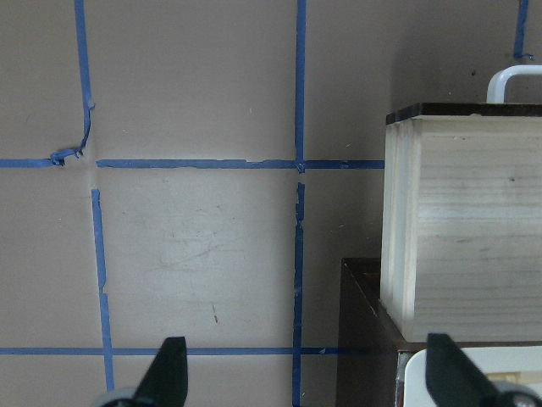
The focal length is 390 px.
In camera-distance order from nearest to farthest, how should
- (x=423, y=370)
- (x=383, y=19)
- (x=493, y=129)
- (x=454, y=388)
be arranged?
(x=454, y=388) → (x=423, y=370) → (x=493, y=129) → (x=383, y=19)

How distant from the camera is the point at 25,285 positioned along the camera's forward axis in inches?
18.89

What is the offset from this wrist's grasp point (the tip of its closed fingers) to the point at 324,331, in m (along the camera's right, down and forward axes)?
(0.053, 0.102, 0.336)

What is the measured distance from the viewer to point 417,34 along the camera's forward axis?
17.05 inches

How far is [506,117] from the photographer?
0.908 ft

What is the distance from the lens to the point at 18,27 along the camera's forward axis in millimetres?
426

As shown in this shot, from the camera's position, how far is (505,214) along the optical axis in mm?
350

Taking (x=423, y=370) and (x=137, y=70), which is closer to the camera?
(x=423, y=370)

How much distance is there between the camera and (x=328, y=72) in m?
0.439

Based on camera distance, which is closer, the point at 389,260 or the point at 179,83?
the point at 389,260

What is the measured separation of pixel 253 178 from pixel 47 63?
0.856 ft

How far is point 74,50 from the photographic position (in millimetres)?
431

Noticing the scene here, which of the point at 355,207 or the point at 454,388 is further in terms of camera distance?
the point at 355,207

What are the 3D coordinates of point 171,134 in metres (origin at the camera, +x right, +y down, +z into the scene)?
(-0.116, -0.081, 0.449)

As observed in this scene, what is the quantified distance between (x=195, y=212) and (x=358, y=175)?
0.649ft

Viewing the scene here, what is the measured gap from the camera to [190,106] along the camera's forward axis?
0.444 metres

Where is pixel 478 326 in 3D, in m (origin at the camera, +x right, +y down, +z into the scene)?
(0.189, 0.112, 0.362)

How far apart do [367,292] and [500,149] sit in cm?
17.4

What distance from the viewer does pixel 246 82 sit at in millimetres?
440

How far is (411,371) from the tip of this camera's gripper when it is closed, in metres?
0.147

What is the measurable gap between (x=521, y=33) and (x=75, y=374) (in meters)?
0.672

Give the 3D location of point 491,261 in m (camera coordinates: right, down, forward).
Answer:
(0.198, 0.051, 0.355)

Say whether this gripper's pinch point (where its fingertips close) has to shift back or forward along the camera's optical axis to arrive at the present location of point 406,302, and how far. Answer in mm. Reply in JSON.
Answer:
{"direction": "forward", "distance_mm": 146}

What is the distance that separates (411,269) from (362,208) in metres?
0.171

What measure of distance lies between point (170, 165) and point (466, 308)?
13.42 inches

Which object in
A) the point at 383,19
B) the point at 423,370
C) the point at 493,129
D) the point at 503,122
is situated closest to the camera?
the point at 423,370

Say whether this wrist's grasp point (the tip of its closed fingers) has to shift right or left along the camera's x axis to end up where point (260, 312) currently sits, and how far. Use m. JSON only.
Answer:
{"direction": "left", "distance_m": 0.028}
